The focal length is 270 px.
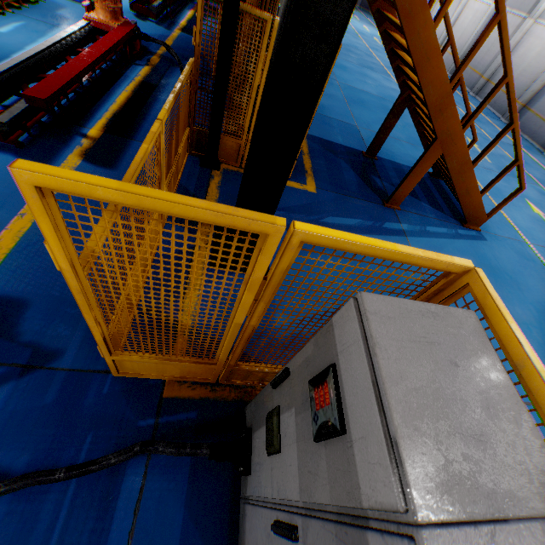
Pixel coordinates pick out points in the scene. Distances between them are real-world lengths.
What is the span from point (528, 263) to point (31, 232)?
30.9ft

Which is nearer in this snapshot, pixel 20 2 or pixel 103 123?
pixel 103 123

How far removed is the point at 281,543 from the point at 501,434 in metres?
1.16

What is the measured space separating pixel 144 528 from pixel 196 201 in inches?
99.0

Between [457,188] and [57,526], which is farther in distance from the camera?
[457,188]

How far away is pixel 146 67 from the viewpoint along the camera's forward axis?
6.73 m

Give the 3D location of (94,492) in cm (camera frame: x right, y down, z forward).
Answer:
(-137, 169, 210)

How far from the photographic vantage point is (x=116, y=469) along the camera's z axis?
2.21 meters

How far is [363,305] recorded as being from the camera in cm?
106

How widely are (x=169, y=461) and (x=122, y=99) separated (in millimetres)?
6437

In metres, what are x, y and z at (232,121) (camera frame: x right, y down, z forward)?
(-0.68, -2.58, 4.66)

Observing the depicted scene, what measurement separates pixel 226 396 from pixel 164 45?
813 cm

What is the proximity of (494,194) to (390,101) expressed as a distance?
5.96m

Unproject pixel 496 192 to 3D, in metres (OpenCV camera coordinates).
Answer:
(7.11, -2.56, 8.66)

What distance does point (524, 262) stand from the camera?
6.37 m

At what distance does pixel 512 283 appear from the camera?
5656 millimetres

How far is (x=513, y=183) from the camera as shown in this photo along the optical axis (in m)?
9.72

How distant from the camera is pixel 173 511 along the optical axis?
2160mm

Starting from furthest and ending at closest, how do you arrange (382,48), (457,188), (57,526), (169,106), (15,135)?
(382,48), (457,188), (15,135), (169,106), (57,526)

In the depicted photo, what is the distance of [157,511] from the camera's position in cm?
213

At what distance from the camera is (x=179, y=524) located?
2.12 meters

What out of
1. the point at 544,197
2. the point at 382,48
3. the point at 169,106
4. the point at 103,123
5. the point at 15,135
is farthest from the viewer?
the point at 382,48

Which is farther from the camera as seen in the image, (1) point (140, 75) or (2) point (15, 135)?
(1) point (140, 75)
